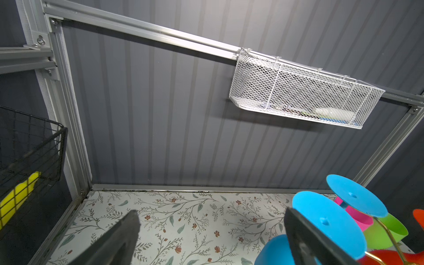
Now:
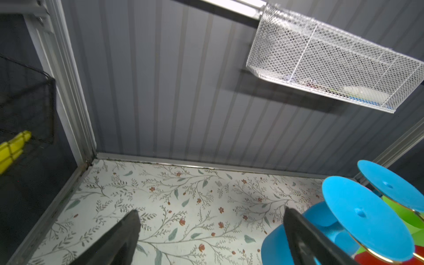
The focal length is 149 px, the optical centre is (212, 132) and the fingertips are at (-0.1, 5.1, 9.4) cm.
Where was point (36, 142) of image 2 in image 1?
[46, 181]
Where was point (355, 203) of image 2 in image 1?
[321, 213]
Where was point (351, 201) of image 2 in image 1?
[318, 212]
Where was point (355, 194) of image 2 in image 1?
[321, 205]
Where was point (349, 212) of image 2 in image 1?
[315, 222]
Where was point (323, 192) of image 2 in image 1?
[294, 206]
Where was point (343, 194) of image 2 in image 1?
[311, 207]
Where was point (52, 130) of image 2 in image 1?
[59, 169]
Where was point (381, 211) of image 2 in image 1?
[341, 218]
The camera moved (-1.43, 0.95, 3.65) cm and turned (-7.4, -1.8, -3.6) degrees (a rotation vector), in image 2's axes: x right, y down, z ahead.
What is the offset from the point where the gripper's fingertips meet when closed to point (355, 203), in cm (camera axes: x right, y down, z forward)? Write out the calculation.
In image 1: (321, 213)
Lens distortion: small
With the camera's turn undone = (321, 213) rotated by (7.4, 1.8, 3.6) degrees = (317, 197)
Parallax in x = 317 - 355 = -38 px
Pixels from centre = 317 - 212 = 105 px
Depth = (focal length · move right - pixels from centre · move ahead) / parallax = (149 · (-1.43) - 105 · 3.65) / (-38) = (-213.07 - 383.25) / (-38) = -596.32 / (-38) = 15.7 cm
Right of the camera ≈ 15.2 cm
Down from the camera ≈ 7.0 cm
Offset = (right, down, depth) - fingertips = (15.2, 7.0, 15.7) - (-0.1, 5.1, 9.4) = (15.3, 1.9, 6.3) cm
Between the fingers? no
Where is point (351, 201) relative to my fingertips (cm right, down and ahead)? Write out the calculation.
In image 1: (318, 212)
Lens distortion: small
With the camera's turn undone = (318, 212) rotated by (7.4, 1.8, 3.6) degrees = (314, 196)
Parallax in x = 314 - 351 = -37 px
Pixels from centre = 314 - 212 = 102 px
Depth = (focal length · move right - pixels from centre · move ahead) / parallax = (149 · (-1.43) - 102 · 3.65) / (-37) = (-213.07 - 372.3) / (-37) = -585.37 / (-37) = 15.8 cm
Right of the camera ≈ 14.9 cm
Down from the camera ≈ 6.9 cm
Offset = (right, down, depth) - fingertips = (14.9, 6.9, 15.8) - (-0.1, 5.1, 9.4) = (15.0, 1.8, 6.4) cm
Between the fingers? no
